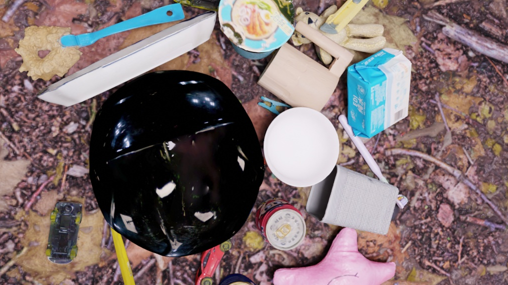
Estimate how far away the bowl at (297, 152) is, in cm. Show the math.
Edges: (301, 107), (301, 187)
Actual size across the view ≈ 12.4 cm
Size in pixels = 187 - 107 = 80 px
Focal length ≈ 460 px
Distance = focal length · actual size / size in pixels = 460 · 12.4 / 80 = 71.3 cm
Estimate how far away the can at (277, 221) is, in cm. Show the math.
Edges: (262, 202), (299, 244)
Actual size across the view ≈ 8.6 cm
Size in pixels = √((299 - 262)² + (244 - 202)²) = 56 px
Distance = focal length · actual size / size in pixels = 460 · 8.6 / 56 = 70.6 cm
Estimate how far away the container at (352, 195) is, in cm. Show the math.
Edges: (311, 187), (393, 213)
Actual size across the view ≈ 13.8 cm
Size in pixels = √((393 - 311)² + (213 - 187)²) = 86 px
Distance = focal length · actual size / size in pixels = 460 · 13.8 / 86 = 73.8 cm
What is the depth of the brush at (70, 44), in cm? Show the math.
Edges: (18, 44), (184, 18)
Actual size across the view ≈ 25.1 cm
Size in pixels = √((184 - 18)² + (44 - 18)²) = 168 px
Distance = focal length · actual size / size in pixels = 460 · 25.1 / 168 = 68.7 cm
